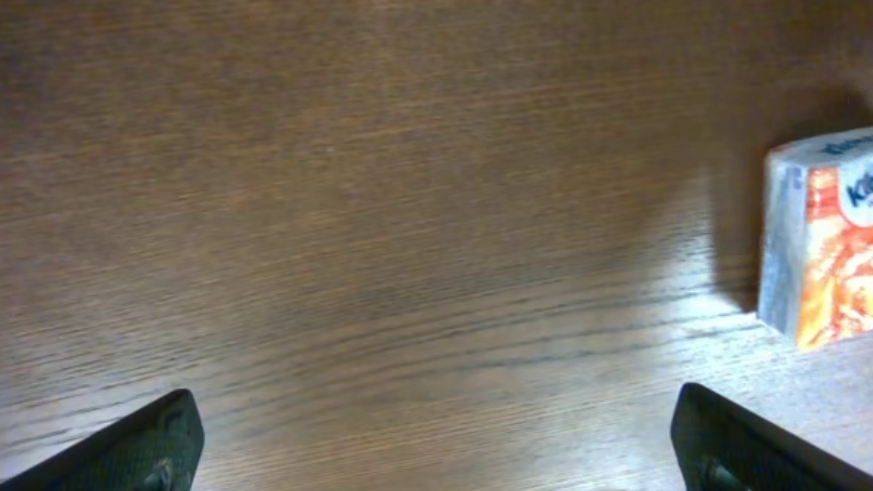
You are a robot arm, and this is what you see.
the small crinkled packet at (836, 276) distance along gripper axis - 3.1 inches
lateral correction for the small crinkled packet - right
